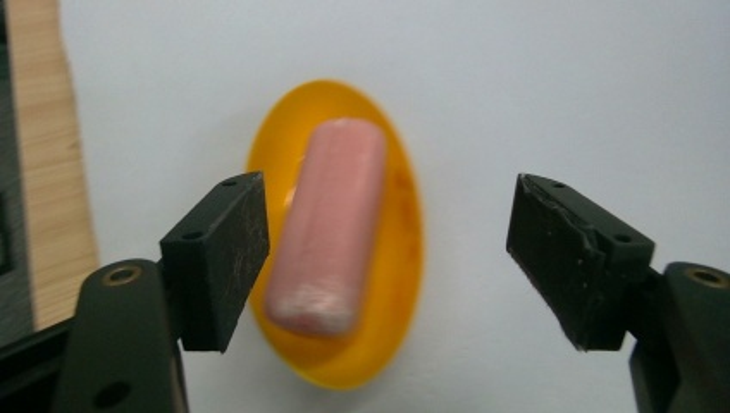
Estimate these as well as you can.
* **deeper object, the pink sausage @ x=333, y=226 vs the orange dish @ x=402, y=258:** orange dish
* **depth at point x=191, y=379 (mm):** 170
* **estimated 3D distance, the pink sausage @ x=333, y=226 to the orange dish @ x=402, y=258 (mm):** 46
* **distance from camera to point x=259, y=195 (mm):** 100
* **sensor-to-point x=185, y=288 distance (mm):** 75
* **point x=636, y=303 camera range (mm):** 73
* **point x=625, y=178 camera distance (mm):** 232
* **point x=474, y=26 camera distance (mm):** 270
